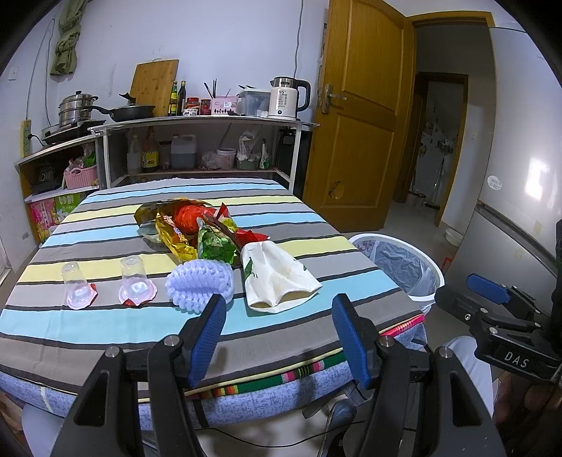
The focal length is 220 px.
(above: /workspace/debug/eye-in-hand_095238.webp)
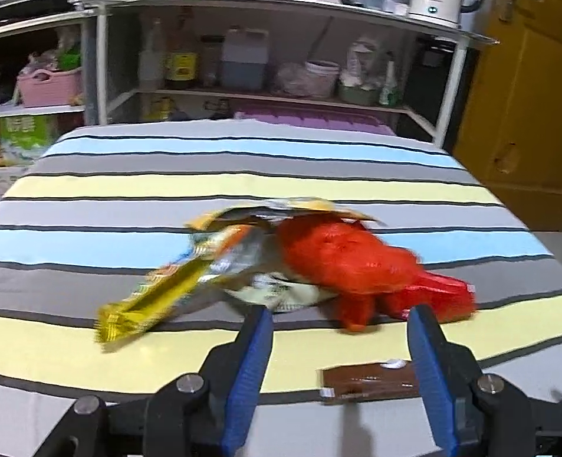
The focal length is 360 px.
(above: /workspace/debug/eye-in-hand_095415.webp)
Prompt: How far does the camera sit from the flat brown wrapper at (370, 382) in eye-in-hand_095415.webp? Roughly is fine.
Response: roughly 18cm

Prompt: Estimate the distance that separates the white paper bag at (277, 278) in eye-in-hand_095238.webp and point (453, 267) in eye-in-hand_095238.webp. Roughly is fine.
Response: roughly 75cm

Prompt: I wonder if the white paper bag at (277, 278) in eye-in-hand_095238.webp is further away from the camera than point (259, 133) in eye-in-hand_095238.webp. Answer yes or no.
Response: no

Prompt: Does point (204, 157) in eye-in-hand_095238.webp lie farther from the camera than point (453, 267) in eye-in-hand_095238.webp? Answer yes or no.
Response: yes

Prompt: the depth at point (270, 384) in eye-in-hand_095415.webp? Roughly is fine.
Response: roughly 19cm

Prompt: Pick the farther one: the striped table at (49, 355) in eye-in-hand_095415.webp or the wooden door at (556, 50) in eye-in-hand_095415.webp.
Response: the wooden door

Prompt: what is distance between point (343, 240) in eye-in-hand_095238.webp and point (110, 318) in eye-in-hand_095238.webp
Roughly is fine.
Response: roughly 36cm

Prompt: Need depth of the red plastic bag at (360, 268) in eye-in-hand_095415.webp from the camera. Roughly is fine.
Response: roughly 19cm

